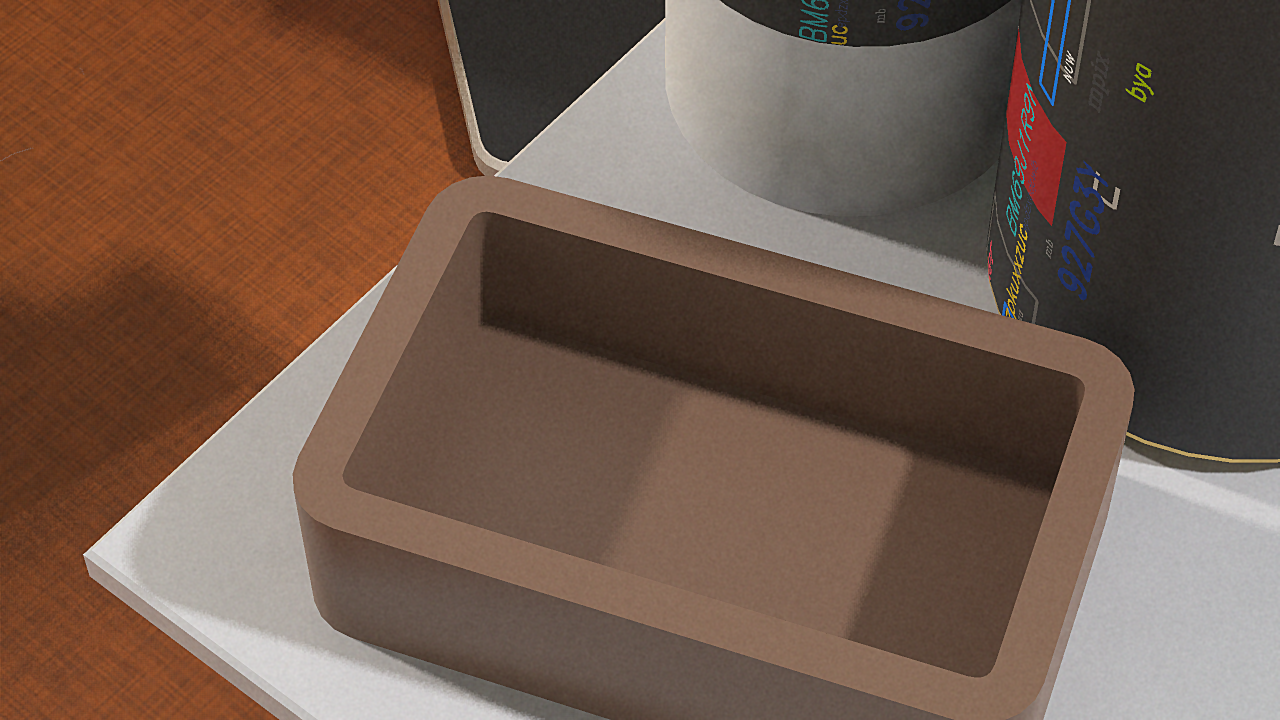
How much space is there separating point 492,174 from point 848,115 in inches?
10.34

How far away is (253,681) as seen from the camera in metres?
0.412

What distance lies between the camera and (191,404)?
0.661 meters

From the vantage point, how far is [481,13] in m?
0.720

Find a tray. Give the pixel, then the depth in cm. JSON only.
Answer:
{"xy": [704, 475], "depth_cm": 42.8}

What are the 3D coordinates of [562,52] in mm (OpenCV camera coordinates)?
(-19, -76, 712)

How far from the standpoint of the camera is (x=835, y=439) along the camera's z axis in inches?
16.99

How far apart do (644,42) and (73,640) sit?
22.0 cm

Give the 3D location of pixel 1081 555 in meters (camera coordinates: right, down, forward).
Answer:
(0.059, 0.026, 0.389)

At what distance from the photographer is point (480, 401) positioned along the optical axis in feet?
1.430

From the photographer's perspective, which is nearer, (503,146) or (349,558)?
(349,558)

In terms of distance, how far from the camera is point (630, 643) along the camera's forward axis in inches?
15.28

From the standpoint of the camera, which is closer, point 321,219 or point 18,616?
point 18,616

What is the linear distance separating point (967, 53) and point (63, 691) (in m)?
0.276

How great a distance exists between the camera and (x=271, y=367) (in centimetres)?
66.7

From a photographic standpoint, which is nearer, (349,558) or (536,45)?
(349,558)

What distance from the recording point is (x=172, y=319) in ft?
2.217

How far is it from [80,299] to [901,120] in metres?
0.293
